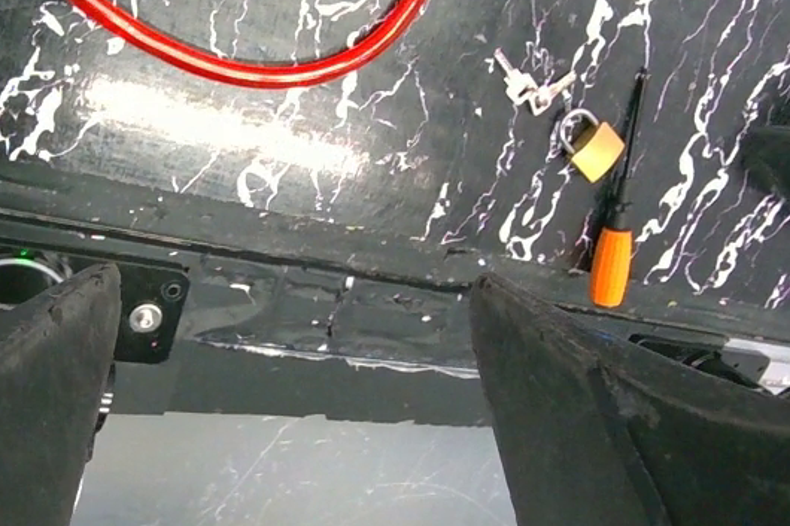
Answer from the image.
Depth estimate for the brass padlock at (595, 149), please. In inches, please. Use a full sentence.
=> Looking through the camera, the brass padlock at (595, 149) is about 18.2 inches away.
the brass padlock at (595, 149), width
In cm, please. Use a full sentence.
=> To grasp the brass padlock at (595, 149), the gripper must open about 3.5 centimetres.
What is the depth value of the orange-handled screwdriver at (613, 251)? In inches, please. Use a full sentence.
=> The z-distance from the camera to the orange-handled screwdriver at (613, 251) is 19.6 inches.
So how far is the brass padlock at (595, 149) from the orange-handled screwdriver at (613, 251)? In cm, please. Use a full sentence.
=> The distance from the brass padlock at (595, 149) to the orange-handled screwdriver at (613, 251) is 8.9 centimetres.
